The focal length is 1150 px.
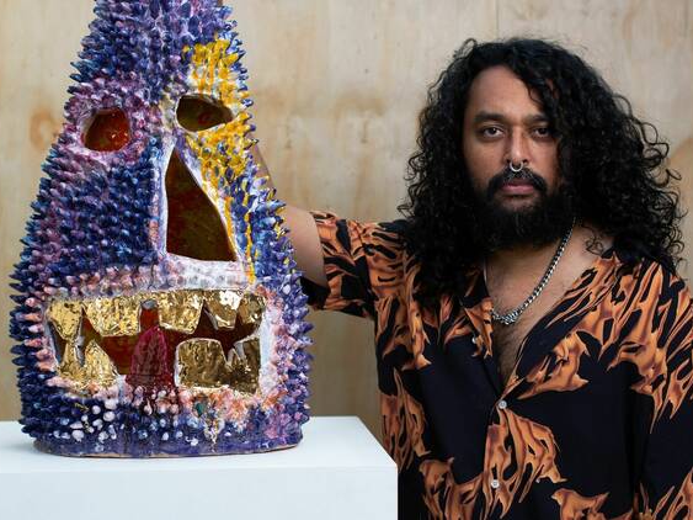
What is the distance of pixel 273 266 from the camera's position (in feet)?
4.84

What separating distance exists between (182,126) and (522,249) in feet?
2.27

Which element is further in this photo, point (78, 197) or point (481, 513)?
point (481, 513)

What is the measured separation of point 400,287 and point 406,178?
12.6 inches

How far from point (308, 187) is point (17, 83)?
60 centimetres

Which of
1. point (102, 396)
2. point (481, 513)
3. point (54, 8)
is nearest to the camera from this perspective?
point (102, 396)

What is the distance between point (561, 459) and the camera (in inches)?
70.6

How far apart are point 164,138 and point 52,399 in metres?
0.35

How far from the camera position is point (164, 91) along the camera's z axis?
4.70 feet

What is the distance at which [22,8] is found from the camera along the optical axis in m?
2.24

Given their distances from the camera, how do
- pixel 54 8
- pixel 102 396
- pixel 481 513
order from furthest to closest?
pixel 54 8 > pixel 481 513 > pixel 102 396

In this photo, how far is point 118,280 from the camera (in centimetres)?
141

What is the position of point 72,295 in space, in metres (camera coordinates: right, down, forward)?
(-0.34, 0.04, 1.42)

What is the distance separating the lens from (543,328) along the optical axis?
1810 mm

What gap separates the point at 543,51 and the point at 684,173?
0.62m

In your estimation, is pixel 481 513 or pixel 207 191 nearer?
pixel 207 191

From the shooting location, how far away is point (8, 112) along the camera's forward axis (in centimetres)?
224

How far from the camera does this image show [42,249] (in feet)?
4.72

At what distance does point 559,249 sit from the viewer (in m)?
1.94

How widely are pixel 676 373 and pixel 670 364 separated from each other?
18 mm

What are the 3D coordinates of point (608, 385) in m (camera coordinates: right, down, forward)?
(0.41, 0.20, 1.80)

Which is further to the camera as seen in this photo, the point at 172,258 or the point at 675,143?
the point at 675,143

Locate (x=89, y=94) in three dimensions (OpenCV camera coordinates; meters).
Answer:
(-0.32, -0.21, 1.45)
